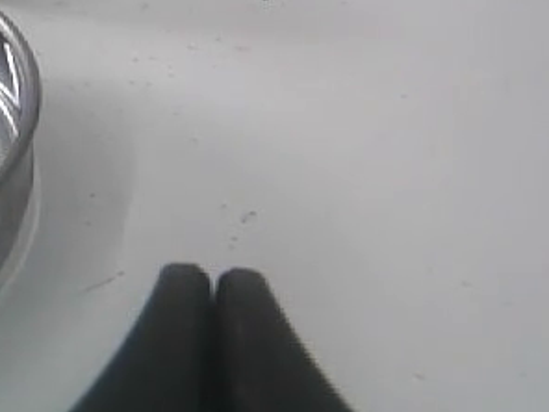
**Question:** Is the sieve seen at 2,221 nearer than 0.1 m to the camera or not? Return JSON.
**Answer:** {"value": false}

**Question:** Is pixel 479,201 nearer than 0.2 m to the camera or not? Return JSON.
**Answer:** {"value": false}

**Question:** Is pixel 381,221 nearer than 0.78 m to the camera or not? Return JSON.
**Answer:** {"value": true}

